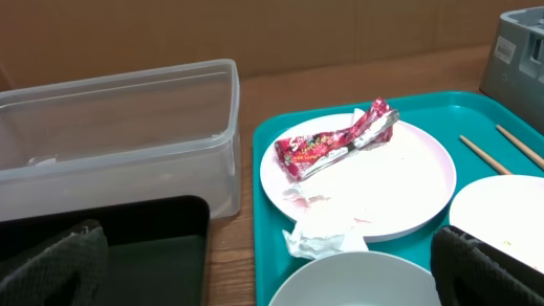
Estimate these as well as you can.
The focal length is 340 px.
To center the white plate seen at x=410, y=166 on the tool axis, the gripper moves 0.143 metres right and 0.123 metres down.
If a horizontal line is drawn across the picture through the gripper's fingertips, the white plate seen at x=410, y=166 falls above it.
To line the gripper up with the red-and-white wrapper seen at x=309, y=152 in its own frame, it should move 0.041 metres right and 0.113 metres down.
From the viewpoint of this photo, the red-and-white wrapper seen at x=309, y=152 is 0.350 metres away.
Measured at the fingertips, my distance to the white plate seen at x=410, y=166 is 0.290 metres.
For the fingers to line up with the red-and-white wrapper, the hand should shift 0.041 metres right.
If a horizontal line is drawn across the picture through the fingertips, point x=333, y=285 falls below it.
